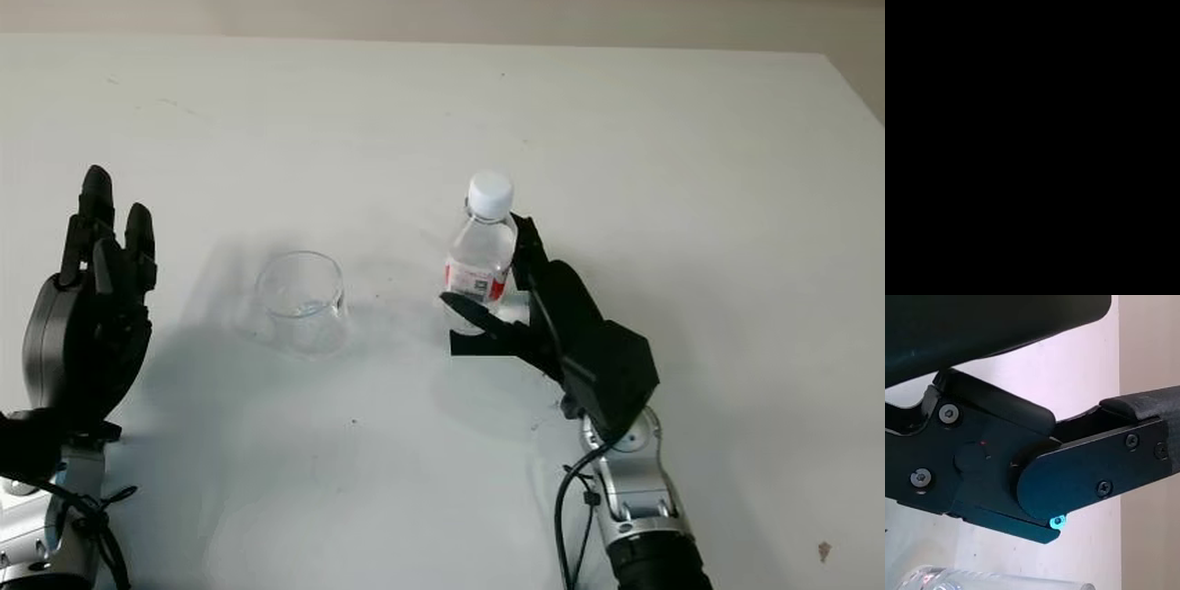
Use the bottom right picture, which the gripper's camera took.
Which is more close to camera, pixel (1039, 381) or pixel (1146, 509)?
pixel (1039, 381)

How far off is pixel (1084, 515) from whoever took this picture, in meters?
0.39 meters

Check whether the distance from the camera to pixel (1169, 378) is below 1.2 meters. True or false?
true

